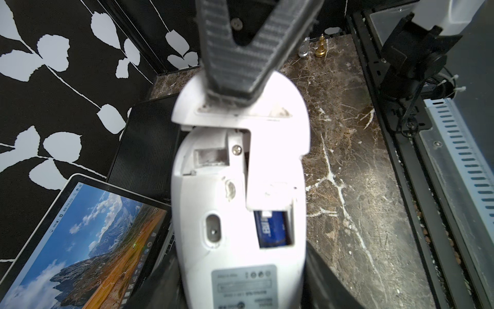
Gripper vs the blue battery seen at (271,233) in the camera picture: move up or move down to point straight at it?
up
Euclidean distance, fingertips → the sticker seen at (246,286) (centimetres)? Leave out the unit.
2.6
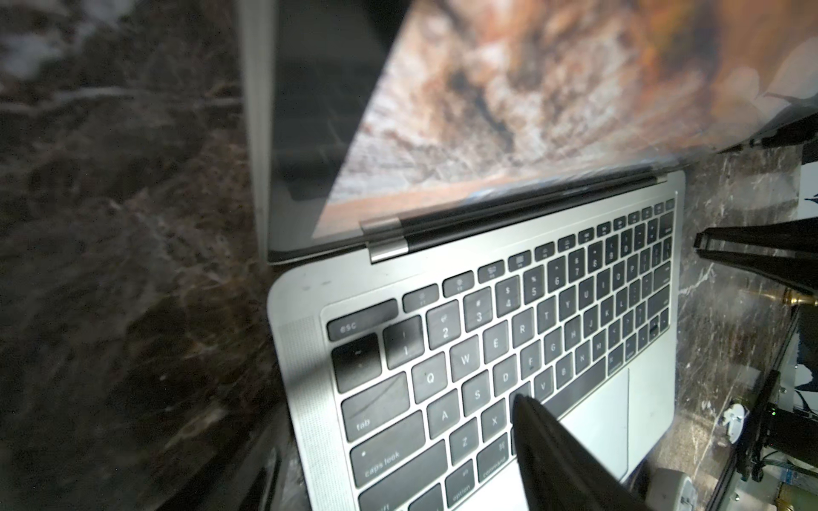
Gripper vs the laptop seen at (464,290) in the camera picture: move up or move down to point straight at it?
up
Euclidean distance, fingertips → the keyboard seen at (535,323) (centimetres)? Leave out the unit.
9.0
